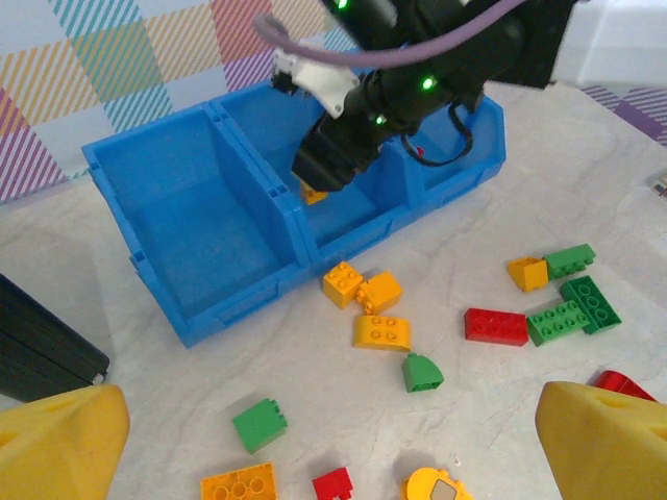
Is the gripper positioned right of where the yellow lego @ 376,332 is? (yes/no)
No.

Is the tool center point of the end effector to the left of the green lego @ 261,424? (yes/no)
No.

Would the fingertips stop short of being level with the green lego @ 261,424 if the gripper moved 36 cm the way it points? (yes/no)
No.

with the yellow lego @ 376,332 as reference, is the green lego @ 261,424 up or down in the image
down

